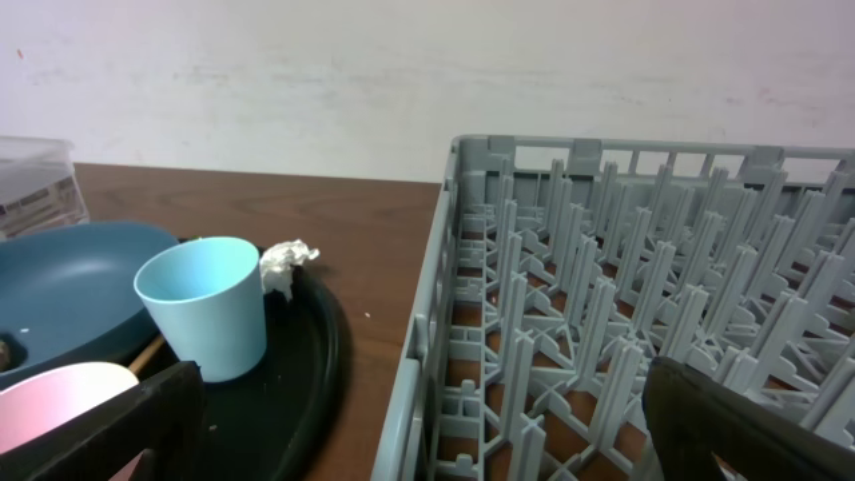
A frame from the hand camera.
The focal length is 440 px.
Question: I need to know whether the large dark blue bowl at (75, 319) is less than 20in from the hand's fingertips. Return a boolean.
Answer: True

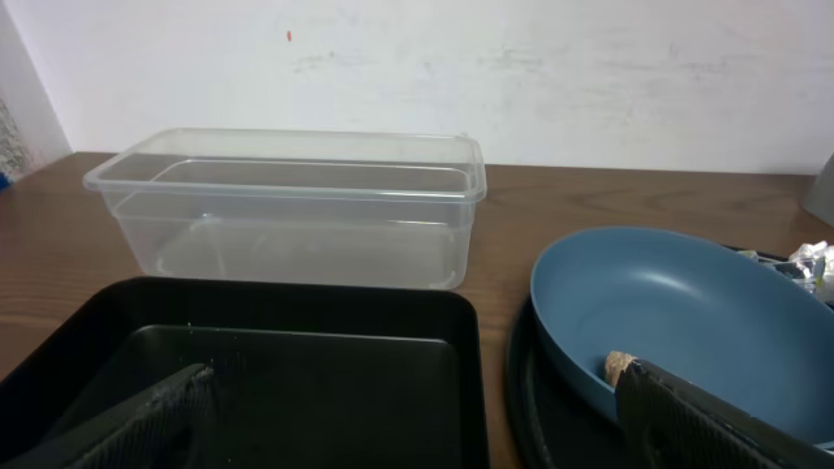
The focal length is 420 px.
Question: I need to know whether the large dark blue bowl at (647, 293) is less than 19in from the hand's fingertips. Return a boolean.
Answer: True

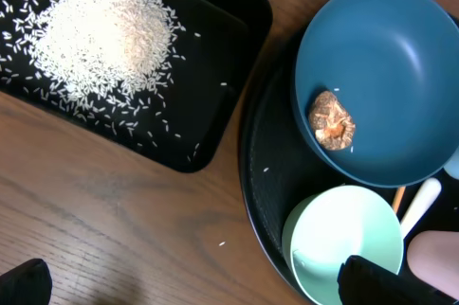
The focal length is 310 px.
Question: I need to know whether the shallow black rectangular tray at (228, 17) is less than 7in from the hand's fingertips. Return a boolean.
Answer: False

